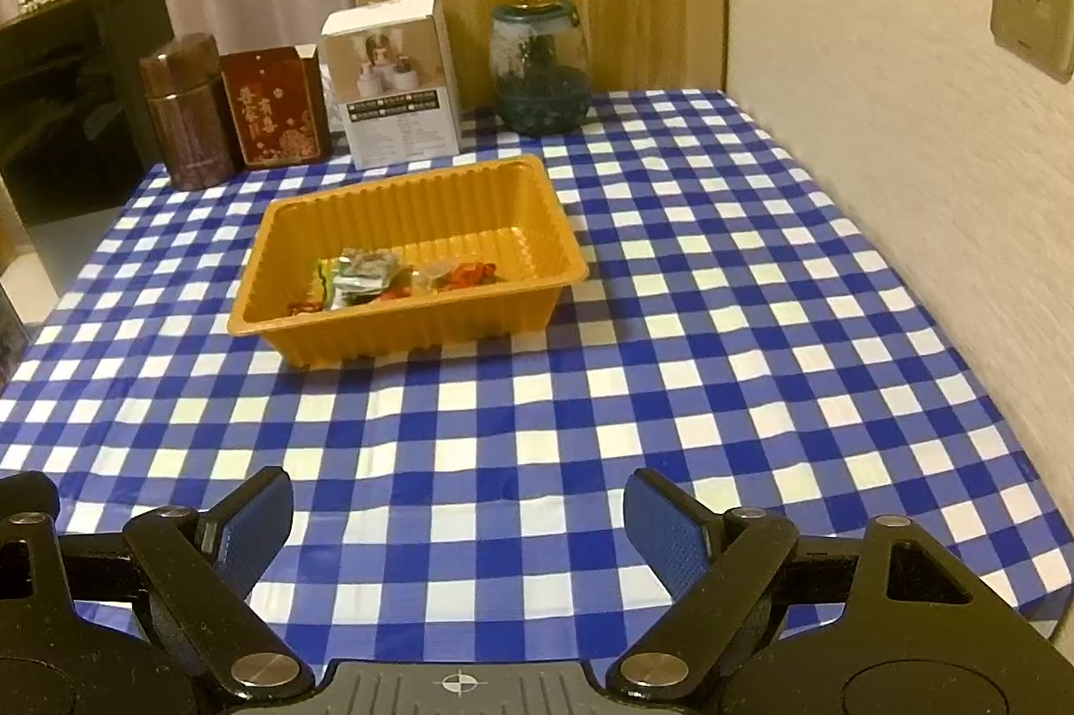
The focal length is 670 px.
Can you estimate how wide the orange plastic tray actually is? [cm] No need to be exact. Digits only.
27
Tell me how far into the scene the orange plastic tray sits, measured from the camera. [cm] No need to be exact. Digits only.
65
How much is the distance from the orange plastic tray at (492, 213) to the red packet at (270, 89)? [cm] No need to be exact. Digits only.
35
